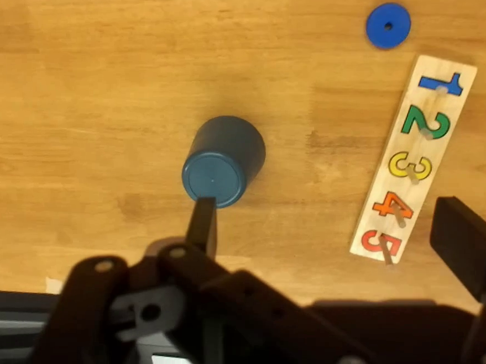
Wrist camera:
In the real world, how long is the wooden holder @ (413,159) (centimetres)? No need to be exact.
About 22 centimetres
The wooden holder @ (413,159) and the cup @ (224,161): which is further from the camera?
The wooden holder
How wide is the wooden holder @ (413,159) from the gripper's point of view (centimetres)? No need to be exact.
About 6 centimetres
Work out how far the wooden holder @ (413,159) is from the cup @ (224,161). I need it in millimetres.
About 192 millimetres
